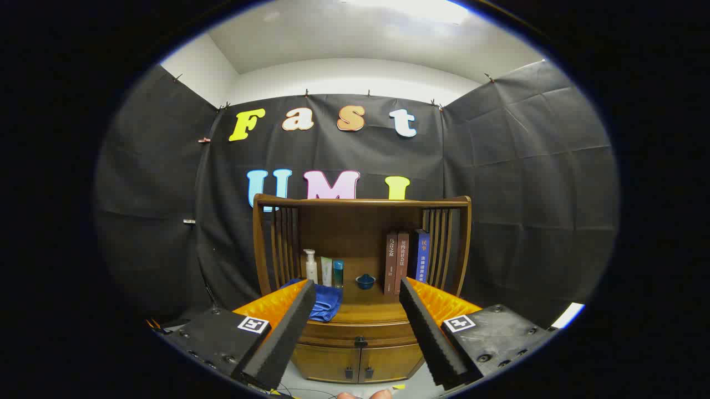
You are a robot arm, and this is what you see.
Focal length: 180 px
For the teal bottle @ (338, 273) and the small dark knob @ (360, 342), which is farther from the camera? the teal bottle
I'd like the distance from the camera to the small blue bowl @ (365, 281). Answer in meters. The camera is 0.641 meters from the small blue bowl @ (365, 281).
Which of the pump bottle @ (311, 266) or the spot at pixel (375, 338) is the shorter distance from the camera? The spot at pixel (375, 338) is closer.
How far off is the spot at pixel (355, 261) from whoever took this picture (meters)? I'd estimate 0.744 meters.
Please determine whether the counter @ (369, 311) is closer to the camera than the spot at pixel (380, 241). Yes
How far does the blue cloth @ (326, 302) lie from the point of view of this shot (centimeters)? Somewhere near 45.0 centimeters.
